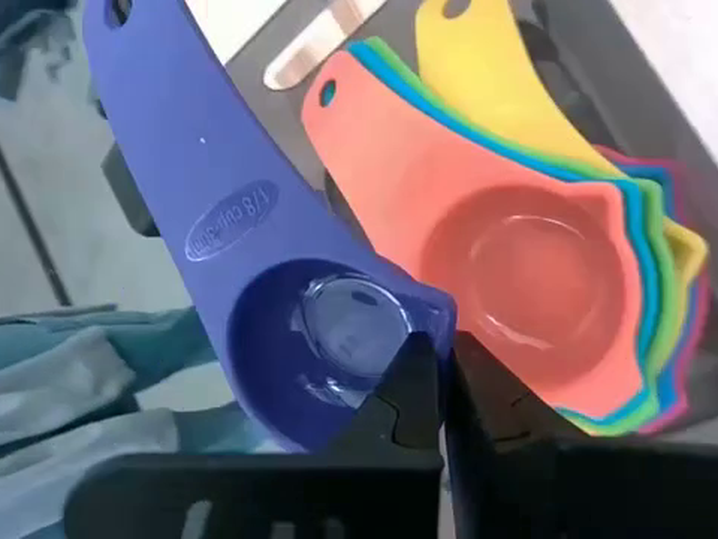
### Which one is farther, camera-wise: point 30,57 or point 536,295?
point 30,57

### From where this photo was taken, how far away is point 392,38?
218 mm

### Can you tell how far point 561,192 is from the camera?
119 mm

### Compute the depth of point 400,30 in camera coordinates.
217 mm

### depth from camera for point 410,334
103 mm

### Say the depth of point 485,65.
140 mm

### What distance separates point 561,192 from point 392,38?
135 mm

